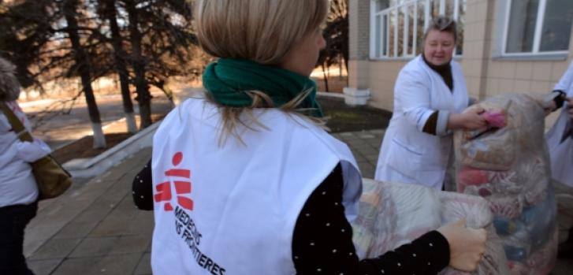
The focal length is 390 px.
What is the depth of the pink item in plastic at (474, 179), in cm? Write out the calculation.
Edges: (456, 186), (489, 173)
Real size ≈ 18.5 cm
Size in pixels = √((489 - 456)² + (186 - 173)²) = 35 px
Distance from the camera = focal length × real size / size in pixels = 390 × 18.5 / 35 = 206.1 cm
